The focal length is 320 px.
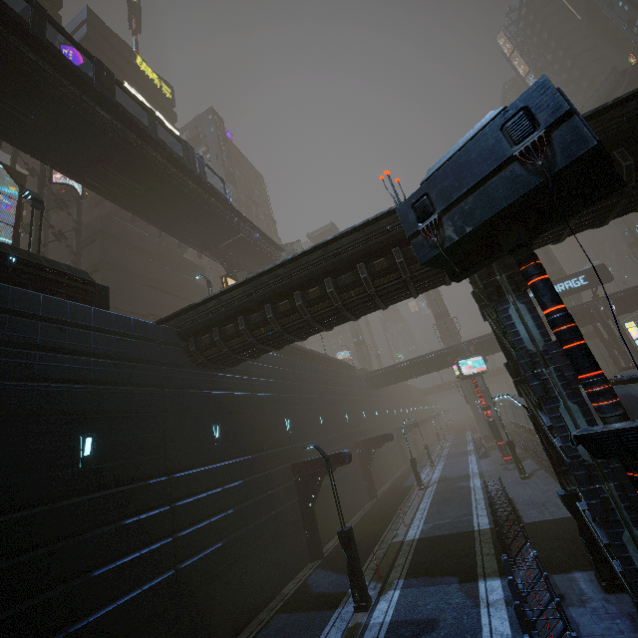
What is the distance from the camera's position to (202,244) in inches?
1025

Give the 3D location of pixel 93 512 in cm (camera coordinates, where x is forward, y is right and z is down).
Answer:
(893, -632, 543)

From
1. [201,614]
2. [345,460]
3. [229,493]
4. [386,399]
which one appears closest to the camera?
[201,614]

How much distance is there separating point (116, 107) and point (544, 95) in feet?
65.7

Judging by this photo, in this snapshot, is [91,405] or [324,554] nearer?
[91,405]

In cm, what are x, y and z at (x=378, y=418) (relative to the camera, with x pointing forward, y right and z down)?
(4116, 765, 1280)

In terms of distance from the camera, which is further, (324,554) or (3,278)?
(324,554)

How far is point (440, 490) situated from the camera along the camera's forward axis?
2480cm

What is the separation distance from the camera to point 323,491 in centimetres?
2109

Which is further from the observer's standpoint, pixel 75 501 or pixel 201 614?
pixel 201 614

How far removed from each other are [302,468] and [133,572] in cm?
1021

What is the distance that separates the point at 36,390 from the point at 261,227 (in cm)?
4958

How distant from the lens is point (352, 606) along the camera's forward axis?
1164 centimetres

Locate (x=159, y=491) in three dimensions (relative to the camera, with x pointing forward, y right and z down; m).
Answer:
(10.88, -5.45, 5.90)

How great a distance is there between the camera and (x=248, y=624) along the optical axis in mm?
12297

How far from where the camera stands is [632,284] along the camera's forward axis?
237 feet

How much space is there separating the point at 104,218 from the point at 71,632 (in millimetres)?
27370

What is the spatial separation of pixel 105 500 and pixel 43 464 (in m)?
1.99

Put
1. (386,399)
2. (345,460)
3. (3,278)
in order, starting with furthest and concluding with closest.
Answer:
(386,399), (345,460), (3,278)

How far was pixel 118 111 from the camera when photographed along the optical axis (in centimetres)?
1683

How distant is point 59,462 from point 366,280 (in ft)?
35.0

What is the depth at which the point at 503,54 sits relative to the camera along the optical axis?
77250 mm

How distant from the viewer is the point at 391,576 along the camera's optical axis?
13.1m
